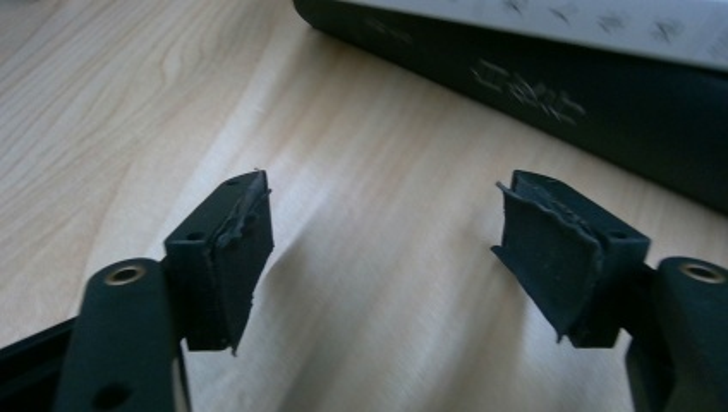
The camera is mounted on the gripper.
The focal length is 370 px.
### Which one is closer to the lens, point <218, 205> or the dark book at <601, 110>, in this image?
Point <218, 205>

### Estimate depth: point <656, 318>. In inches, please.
2.4 in

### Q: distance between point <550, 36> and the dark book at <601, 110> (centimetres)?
2.5 cm

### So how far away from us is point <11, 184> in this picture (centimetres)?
12.3 cm

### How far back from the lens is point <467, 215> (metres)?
0.112 m

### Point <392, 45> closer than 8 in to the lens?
Yes

